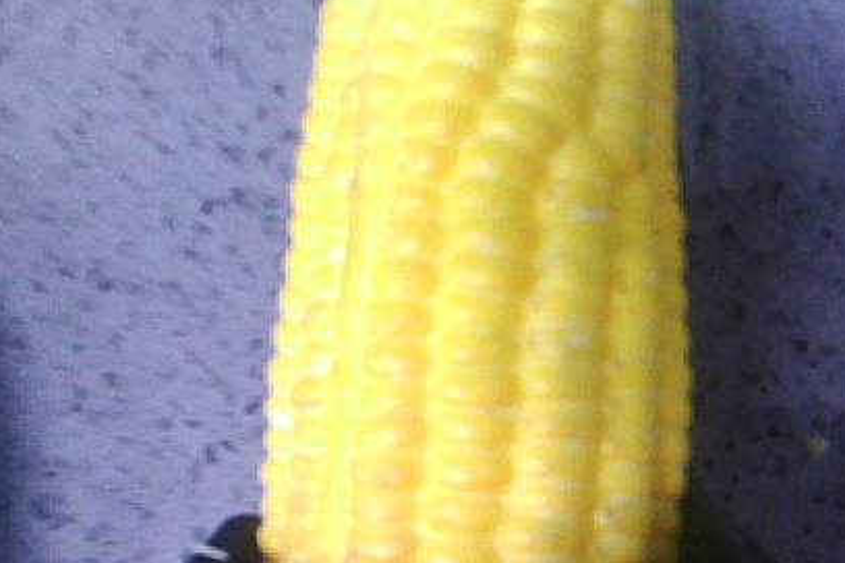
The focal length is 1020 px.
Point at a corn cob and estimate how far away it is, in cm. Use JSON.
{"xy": [481, 398], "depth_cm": 9.8}
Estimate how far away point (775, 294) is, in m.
0.148
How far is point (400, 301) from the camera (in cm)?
10.1
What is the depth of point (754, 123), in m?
0.152
